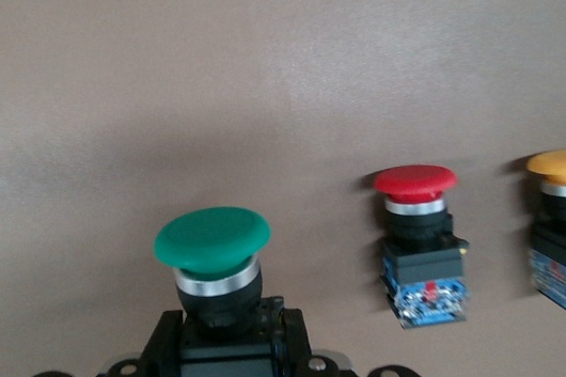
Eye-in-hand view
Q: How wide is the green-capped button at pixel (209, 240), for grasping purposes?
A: Approx. 0.037 meters
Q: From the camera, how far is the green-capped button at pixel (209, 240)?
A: Approx. 0.135 meters
